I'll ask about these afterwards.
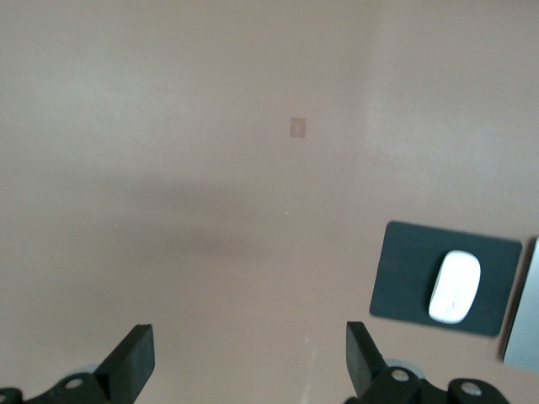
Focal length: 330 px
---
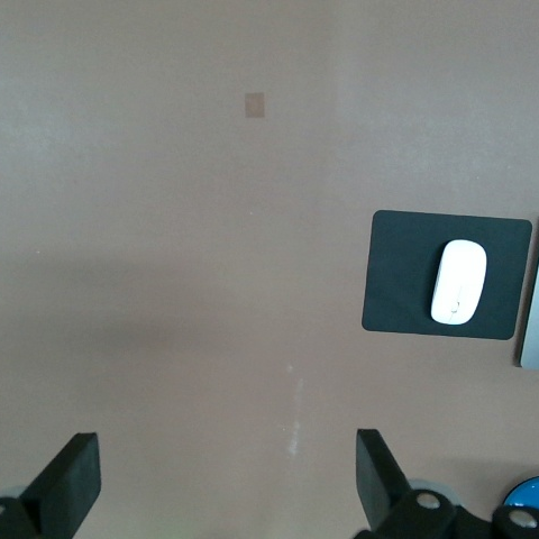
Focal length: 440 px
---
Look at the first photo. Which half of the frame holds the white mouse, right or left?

right

